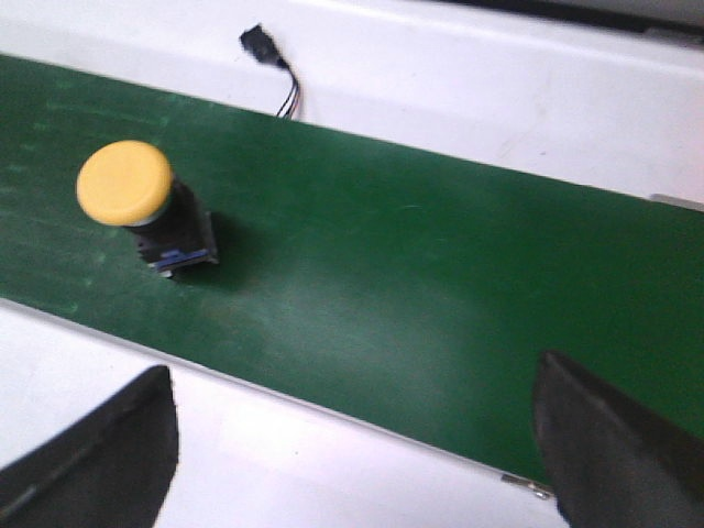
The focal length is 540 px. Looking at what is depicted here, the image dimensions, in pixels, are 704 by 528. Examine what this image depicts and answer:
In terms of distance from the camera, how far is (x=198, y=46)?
408mm

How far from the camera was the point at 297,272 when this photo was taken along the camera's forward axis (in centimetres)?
27.0

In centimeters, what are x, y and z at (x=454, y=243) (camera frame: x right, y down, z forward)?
(4.9, -0.4, 26.7)

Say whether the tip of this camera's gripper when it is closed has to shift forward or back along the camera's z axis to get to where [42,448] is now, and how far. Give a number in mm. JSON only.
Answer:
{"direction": "back", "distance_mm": 35}

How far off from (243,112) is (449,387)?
0.609ft

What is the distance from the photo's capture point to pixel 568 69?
1.231 ft

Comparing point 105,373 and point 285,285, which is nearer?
point 285,285

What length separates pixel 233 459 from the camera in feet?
1.007

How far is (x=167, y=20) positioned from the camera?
0.420 m

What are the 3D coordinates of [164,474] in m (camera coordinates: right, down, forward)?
(-0.037, 0.043, 0.105)

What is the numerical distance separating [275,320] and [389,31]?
249mm

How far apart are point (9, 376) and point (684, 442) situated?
1.203 feet

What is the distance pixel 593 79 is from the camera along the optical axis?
14.60 inches

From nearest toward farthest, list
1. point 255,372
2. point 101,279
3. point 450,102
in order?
1. point 255,372
2. point 101,279
3. point 450,102

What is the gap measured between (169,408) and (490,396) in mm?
167

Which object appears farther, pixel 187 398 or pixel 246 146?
pixel 187 398

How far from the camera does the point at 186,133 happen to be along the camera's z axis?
0.303m

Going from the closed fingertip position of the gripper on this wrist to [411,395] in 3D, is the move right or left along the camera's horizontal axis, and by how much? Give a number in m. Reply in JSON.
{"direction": "right", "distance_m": 0.025}

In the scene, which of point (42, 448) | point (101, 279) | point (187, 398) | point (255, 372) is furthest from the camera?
point (187, 398)

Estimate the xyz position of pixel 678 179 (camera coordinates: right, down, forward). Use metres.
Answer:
(0.202, -0.045, 0.341)

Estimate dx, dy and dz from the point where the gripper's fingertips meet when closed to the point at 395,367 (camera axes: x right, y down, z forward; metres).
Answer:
(0.018, 0.022, 0.131)

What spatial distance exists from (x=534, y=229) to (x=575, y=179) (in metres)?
0.103

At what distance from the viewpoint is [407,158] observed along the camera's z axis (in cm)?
28.6

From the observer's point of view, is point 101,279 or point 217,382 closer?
point 101,279

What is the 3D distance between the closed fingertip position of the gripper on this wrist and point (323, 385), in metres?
0.136

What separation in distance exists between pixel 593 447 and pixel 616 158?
302 mm

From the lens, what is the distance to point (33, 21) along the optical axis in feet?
1.409
